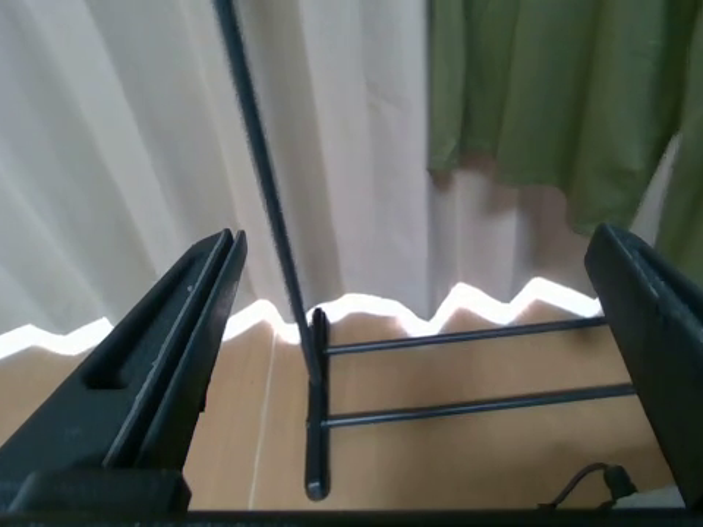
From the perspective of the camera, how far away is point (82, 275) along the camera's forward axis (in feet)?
3.071

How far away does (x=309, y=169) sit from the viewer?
840 mm

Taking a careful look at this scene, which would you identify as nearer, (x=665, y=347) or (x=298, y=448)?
(x=665, y=347)

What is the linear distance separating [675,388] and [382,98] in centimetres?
65.5

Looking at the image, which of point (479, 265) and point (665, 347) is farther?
point (479, 265)

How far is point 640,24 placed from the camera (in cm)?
42.4

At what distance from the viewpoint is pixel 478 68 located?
25.24 inches

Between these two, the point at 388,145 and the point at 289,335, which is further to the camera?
the point at 289,335

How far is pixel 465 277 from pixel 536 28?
1.796 feet

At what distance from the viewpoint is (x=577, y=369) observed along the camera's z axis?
86.9 cm

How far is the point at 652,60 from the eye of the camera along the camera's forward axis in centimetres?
43.6

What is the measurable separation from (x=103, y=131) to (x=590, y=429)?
3.066 feet

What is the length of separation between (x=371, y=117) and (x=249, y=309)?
1.655ft

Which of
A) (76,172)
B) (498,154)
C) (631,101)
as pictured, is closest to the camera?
(631,101)

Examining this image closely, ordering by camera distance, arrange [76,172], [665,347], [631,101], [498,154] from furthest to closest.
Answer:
[76,172] → [498,154] → [631,101] → [665,347]

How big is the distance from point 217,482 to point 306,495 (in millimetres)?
158

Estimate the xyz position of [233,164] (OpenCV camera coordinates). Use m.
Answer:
(-0.204, -0.171, 0.834)

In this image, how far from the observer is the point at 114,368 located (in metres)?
0.117

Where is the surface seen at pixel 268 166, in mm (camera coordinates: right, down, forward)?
(-105, -122, 605)

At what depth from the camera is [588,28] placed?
1.602 ft

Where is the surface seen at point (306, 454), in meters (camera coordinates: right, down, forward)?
(-0.076, 0.316, 0.802)

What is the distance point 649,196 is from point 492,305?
0.474 m

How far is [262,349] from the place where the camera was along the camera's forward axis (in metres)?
1.008
